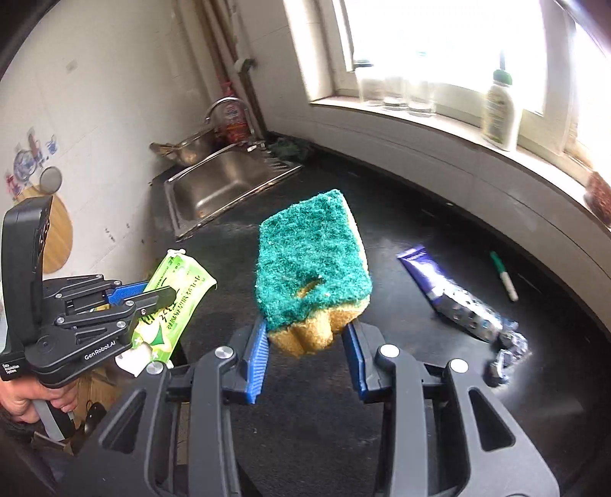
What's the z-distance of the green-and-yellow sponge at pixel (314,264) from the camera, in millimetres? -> Its depth is about 107mm.
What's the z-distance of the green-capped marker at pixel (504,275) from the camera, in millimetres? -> Its depth is about 282mm.
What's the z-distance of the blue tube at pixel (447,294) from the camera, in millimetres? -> Its depth is about 262mm.
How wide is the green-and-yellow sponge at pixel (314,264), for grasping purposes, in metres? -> roughly 0.056m
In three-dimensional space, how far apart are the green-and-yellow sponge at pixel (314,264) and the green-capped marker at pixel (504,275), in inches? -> Somewhere around 14.4in.
